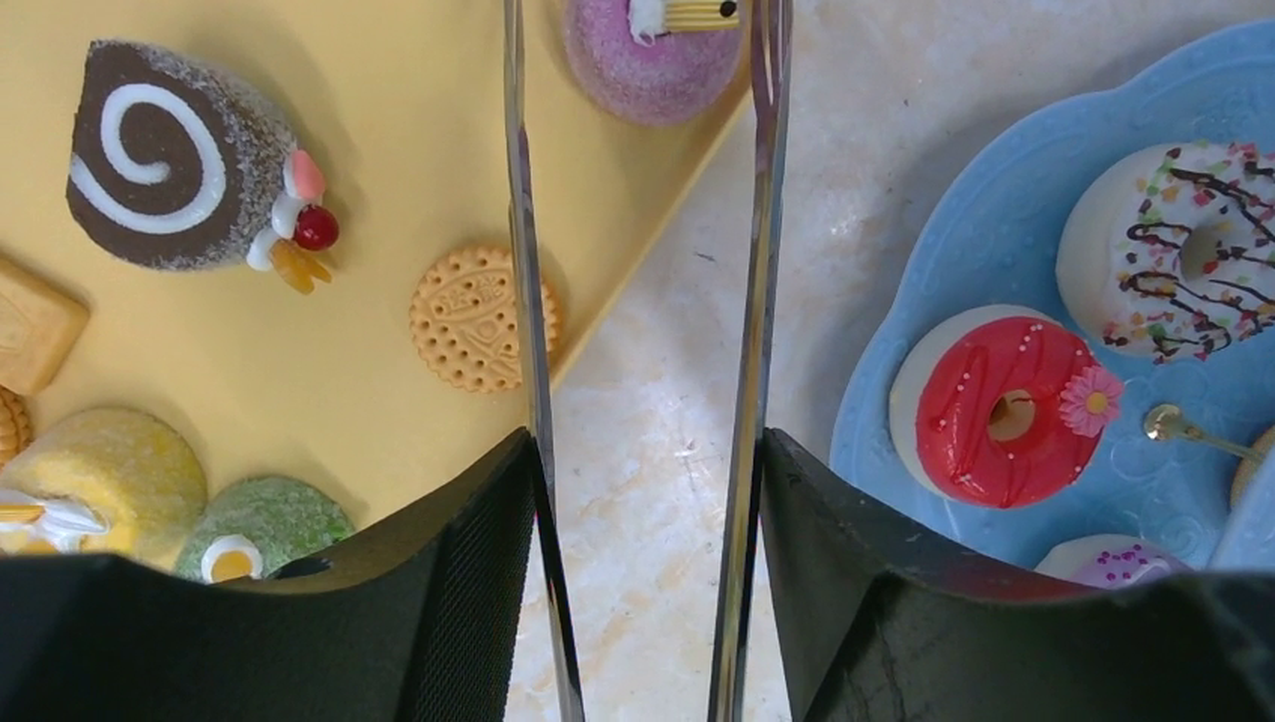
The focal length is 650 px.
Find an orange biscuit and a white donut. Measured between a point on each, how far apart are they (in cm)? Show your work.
Orange biscuit: pixel (462, 312), depth ≈ 20.7 cm
White donut: pixel (1165, 251), depth ≈ 19.1 cm
Gap in the image plane ≈ 21.4 cm
Depth gap = 20.7 - 19.1 = 1.6 cm
Distance = sqrt(gap in the image plane^2 + depth gap^2) = sqrt(21.4^2 + 1.6^2) = 21.5 cm
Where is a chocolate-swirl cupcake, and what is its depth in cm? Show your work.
Position in the image: (184, 199)
Edge pixels: (192, 269), (220, 70)
Size in the image = sqrt((220 - 192)^2 + (269 - 70)^2) = 201 px
Physical size ≈ 5.4 cm
Distance = focal length * physical size / size in the image = 650 * 5.4 / 201 = 17.5 cm
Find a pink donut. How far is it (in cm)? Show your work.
Position in the image: (657, 81)
Edge pixels: (565, 45), (727, 85)
Size in the image = sqrt((727 - 565)^2 + (85 - 45)^2) = 167 px
Physical size ≈ 4.8 cm
Distance = focal length * physical size / size in the image = 650 * 4.8 / 167 = 18.7 cm
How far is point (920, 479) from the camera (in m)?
0.22
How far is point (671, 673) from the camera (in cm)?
25.7
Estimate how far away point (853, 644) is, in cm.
8.1
